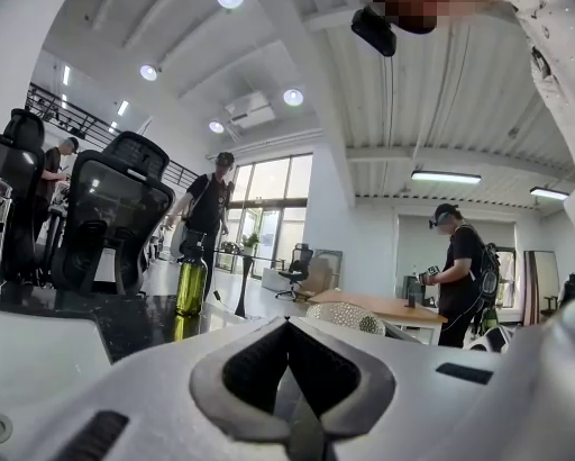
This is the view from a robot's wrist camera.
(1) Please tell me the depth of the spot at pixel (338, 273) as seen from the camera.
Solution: 4.163 m
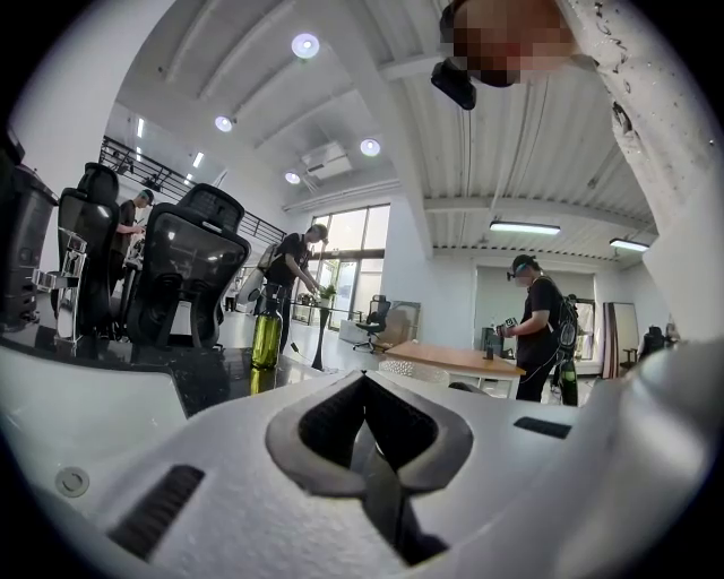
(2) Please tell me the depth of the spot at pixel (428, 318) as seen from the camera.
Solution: 4.235 m
